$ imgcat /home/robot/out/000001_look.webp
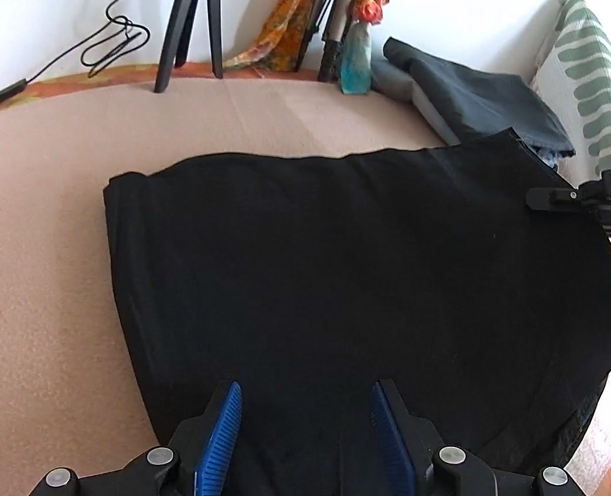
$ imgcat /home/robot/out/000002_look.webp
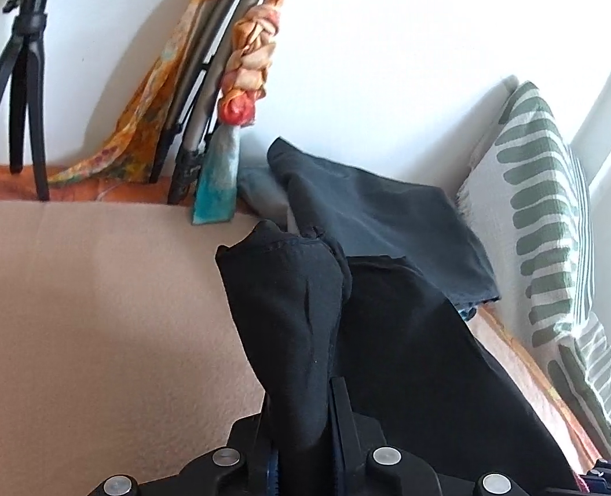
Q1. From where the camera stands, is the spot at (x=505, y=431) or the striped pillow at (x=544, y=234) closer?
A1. spot at (x=505, y=431)

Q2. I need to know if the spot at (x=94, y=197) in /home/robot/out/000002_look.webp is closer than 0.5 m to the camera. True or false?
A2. True.

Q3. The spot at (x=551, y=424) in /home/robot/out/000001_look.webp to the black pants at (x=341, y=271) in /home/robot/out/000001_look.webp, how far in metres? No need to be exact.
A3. 0.14

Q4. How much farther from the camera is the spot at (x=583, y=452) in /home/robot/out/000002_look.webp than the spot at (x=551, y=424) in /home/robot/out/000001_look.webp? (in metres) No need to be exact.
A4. 0.18

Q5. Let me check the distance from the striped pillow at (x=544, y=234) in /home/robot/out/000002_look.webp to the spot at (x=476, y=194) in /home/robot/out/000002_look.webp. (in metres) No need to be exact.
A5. 0.15

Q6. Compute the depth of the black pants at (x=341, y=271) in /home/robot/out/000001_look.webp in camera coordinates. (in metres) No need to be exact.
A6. 0.17

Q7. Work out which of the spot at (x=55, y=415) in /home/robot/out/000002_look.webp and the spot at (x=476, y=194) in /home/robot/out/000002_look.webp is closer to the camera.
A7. spot at (x=55, y=415) in /home/robot/out/000002_look.webp

